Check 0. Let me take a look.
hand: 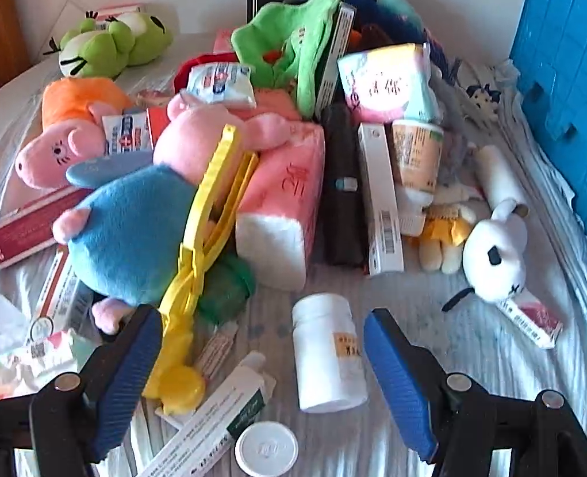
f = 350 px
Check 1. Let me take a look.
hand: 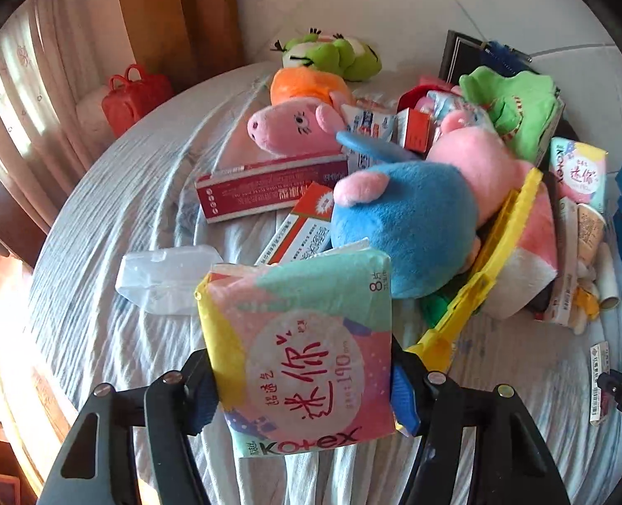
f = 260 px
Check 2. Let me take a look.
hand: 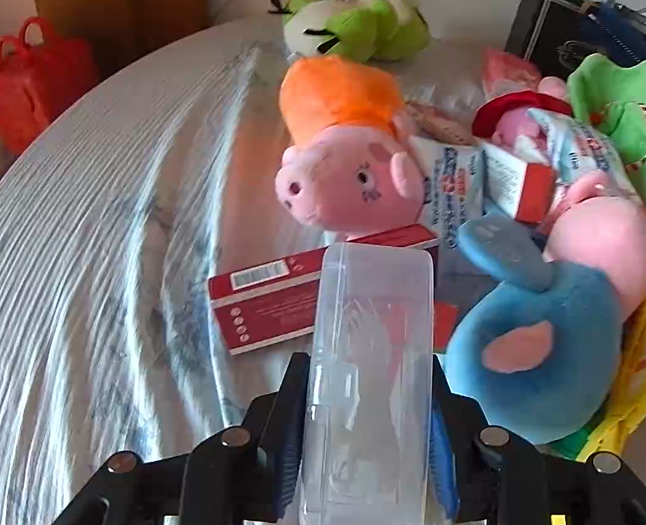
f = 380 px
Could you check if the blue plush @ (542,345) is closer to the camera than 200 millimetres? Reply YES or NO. YES
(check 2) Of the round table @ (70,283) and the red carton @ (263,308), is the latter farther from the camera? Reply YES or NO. NO
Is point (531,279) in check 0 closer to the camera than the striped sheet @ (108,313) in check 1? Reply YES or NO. NO
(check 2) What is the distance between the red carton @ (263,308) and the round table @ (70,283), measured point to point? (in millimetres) 173 millimetres
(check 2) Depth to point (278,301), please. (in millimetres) 214 millimetres
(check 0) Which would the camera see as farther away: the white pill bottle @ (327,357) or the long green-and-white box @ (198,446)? the white pill bottle
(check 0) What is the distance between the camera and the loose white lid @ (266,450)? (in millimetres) 163 millimetres
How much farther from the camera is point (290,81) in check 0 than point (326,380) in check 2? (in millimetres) 271 millimetres
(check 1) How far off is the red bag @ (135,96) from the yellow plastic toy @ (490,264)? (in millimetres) 788 millimetres
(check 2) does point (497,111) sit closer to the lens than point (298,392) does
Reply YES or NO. NO
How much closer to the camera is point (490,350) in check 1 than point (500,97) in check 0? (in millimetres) 395 millimetres
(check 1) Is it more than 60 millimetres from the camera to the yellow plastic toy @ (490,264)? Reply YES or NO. YES
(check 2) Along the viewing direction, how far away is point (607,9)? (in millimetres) 311 millimetres
